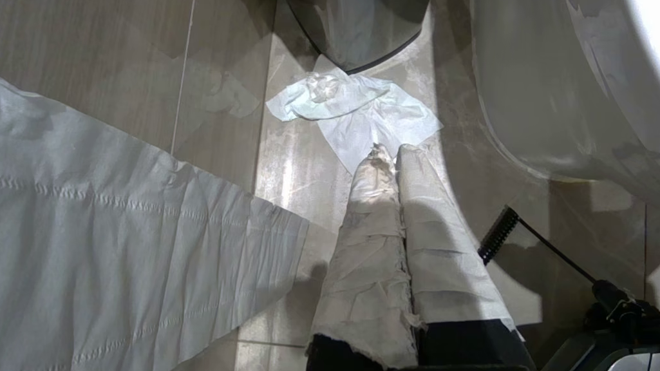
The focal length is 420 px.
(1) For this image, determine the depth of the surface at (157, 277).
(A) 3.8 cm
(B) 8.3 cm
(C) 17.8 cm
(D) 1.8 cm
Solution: (C) 17.8 cm
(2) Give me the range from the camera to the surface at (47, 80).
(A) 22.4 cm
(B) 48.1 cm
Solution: (A) 22.4 cm
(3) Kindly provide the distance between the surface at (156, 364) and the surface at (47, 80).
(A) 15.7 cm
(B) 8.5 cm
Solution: (A) 15.7 cm
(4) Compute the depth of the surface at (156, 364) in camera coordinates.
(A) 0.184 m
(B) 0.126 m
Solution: (A) 0.184 m
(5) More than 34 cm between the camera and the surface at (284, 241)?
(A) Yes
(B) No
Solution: (A) Yes
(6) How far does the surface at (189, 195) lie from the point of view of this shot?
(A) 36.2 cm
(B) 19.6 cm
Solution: (B) 19.6 cm
